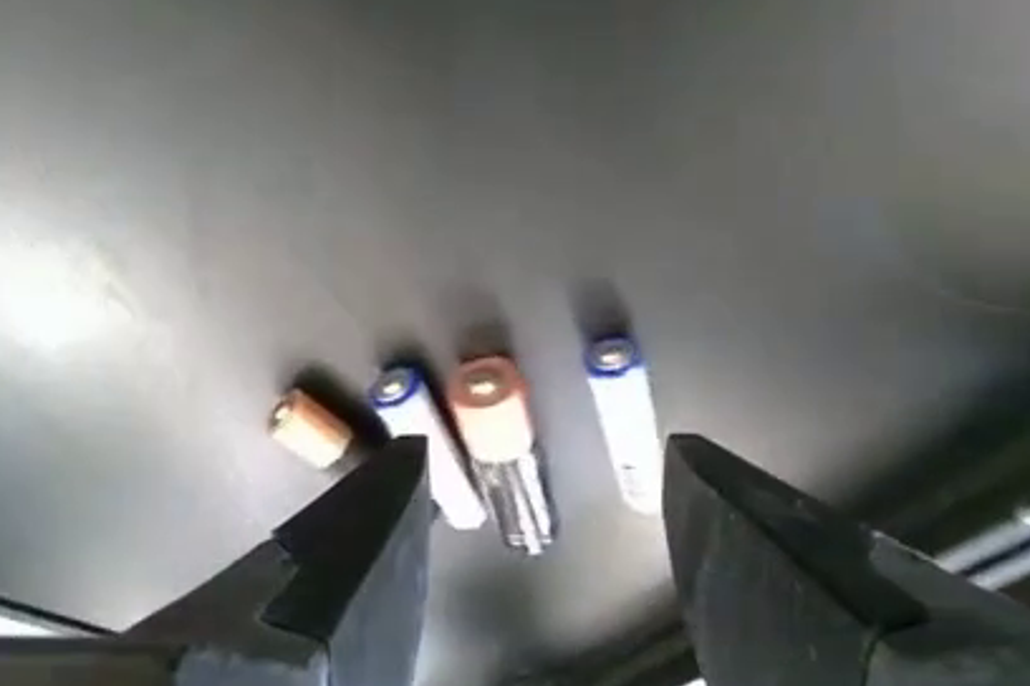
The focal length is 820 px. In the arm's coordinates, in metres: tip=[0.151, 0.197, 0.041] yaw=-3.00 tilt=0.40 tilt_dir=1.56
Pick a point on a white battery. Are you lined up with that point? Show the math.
White battery: at (400, 399)
Going straight down, the gripper lands at: (535, 267)
Offset right in the picture: about -0.024 m
Offset up in the picture: about -0.025 m
Picture right, in the arm's axes = (cos(yaw), sin(yaw)) = (cos(-3.00), sin(-3.00)) = (-0.990, -0.141)
Picture up, in the arm's axes = (-sin(yaw), cos(yaw)) = (0.141, -0.990)
Move = offset right * picture right + offset up * picture up = -0.024 * (-0.990, -0.141) + (-0.025) * (0.141, -0.990) = (0.020, 0.028) m
Target = tip + move = (0.151, 0.197) + (0.020, 0.028) = (0.171, 0.225) m
Distance to move = sqrt(0.020^2 + 0.028^2) = 0.034 m
Lined up (within 0.02 m)? 0.034 >= 0.02, so no
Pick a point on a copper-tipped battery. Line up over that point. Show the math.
Copper-tipped battery: at (485, 389)
Going straight down, the gripper lands at: (535, 267)
Offset right in the picture: about -0.008 m
Offset up in the picture: about -0.024 m
Picture right, in the arm's axes = (cos(yaw), sin(yaw)) = (cos(-3.00), sin(-3.00)) = (-0.990, -0.141)
Picture up, in the arm's axes = (-sin(yaw), cos(yaw)) = (0.141, -0.990)
Move = offset right * picture right + offset up * picture up = -0.008 * (-0.990, -0.141) + (-0.024) * (0.141, -0.990) = (0.005, 0.025) m
Target = tip + move = (0.151, 0.197) + (0.005, 0.025) = (0.156, 0.222) m
Distance to move = sqrt(0.005^2 + 0.025^2) = 0.025 m
Lined up before moving (within 0.02 m)? 0.025 >= 0.02, so no
